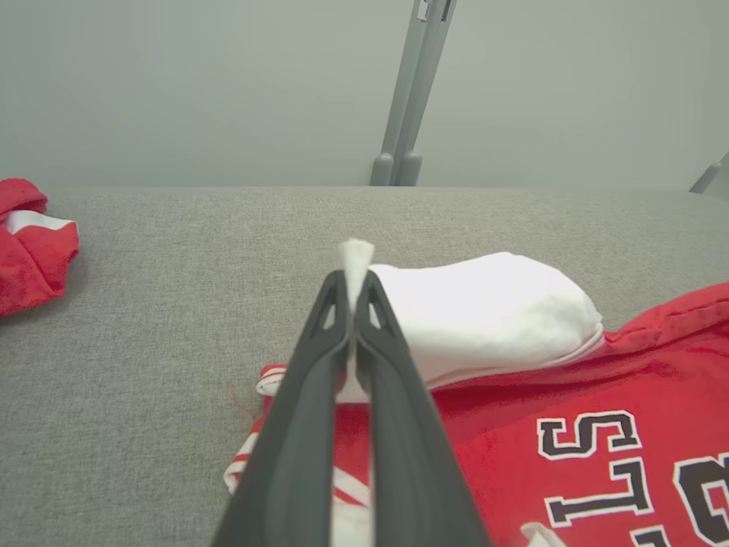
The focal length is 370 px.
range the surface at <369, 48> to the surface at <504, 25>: 19 centimeters.
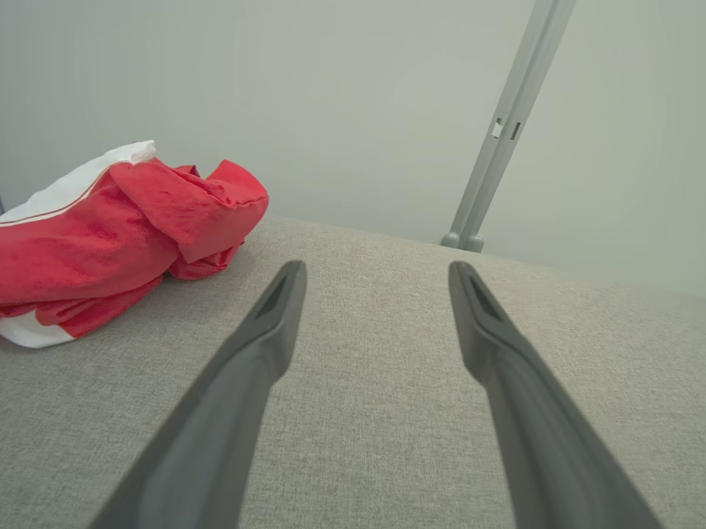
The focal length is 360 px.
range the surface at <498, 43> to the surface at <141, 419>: 64 centimeters.
